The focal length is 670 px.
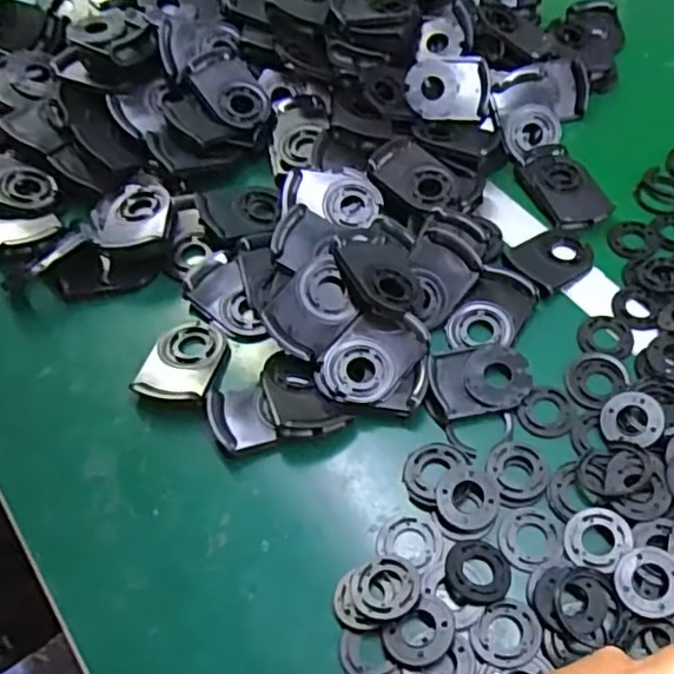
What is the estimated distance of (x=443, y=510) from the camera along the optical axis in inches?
17.53

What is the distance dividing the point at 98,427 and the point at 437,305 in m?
0.276

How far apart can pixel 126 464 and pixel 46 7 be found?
0.522 m

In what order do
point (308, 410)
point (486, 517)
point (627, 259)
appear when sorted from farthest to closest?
point (627, 259), point (308, 410), point (486, 517)

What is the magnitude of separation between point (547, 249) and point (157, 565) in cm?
40.4

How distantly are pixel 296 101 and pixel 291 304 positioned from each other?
0.801 feet

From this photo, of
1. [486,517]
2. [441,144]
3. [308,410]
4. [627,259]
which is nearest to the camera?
[486,517]

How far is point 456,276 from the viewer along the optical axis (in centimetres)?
55.0

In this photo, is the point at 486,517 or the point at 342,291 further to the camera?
the point at 342,291

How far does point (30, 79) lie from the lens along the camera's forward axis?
70.5 centimetres

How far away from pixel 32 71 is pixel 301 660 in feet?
1.989

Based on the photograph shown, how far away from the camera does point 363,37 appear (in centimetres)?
68.2

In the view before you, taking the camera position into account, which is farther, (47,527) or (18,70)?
(18,70)

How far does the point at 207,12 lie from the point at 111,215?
0.235 m

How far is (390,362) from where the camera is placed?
51.1 cm

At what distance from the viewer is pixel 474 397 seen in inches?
19.69

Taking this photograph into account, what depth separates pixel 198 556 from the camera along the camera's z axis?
45.5 centimetres

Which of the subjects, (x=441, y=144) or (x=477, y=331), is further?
(x=441, y=144)

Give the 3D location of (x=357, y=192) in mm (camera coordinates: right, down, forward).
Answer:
(20, -124, 599)

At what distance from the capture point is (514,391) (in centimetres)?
49.9

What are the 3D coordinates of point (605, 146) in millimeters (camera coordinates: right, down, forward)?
(283, -200, 701)

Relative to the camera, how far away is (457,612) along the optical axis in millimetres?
408

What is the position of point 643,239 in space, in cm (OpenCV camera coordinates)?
(27.7, -8.8, 59.1)
